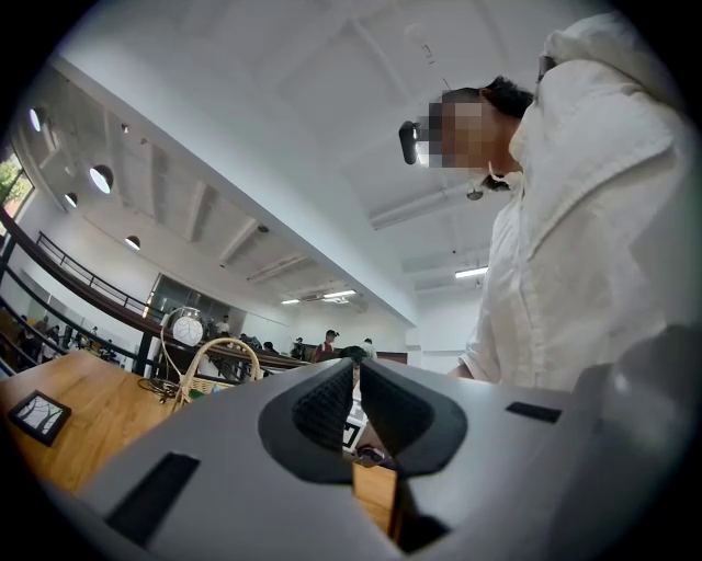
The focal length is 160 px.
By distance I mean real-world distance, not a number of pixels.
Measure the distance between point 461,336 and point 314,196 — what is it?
4237mm

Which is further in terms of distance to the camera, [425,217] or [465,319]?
[465,319]

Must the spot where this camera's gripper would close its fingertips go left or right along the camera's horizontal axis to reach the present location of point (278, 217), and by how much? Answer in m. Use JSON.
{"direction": "left", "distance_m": 0.710}

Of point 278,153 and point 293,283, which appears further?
point 293,283

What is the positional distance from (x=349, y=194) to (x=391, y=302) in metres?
2.047

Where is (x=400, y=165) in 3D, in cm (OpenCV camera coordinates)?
(67.5, -162.6, 205.1)

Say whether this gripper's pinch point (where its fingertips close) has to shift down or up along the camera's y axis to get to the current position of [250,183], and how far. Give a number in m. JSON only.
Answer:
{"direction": "up", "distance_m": 0.903}

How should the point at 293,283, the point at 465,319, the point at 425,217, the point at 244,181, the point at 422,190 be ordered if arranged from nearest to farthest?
the point at 244,181
the point at 422,190
the point at 425,217
the point at 465,319
the point at 293,283

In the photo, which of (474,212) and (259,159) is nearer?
(259,159)

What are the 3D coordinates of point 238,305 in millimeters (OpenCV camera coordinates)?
(-3865, 868, 4894)

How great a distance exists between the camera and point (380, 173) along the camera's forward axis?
2205 mm

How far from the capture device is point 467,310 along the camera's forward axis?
11.934ft

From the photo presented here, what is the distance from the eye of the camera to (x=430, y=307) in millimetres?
4182

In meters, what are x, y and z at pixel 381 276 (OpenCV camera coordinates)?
(0.489, -0.049, 2.906)

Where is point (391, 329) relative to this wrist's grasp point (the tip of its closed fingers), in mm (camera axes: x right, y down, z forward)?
(1080, 1400, 4533)

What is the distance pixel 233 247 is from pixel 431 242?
4929mm

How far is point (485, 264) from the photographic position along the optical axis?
323.4cm

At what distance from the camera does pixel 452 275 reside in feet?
11.984

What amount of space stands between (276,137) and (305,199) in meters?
0.858

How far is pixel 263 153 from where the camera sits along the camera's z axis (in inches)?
52.53

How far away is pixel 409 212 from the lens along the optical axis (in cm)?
256.8

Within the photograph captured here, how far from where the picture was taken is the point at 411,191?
236.2 centimetres

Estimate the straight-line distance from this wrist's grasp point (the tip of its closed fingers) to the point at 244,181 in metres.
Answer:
1.671

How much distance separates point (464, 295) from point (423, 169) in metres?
3.267

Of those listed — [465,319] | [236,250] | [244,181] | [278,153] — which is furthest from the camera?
[236,250]

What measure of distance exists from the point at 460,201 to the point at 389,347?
3950mm

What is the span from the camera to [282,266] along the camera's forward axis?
14.106ft
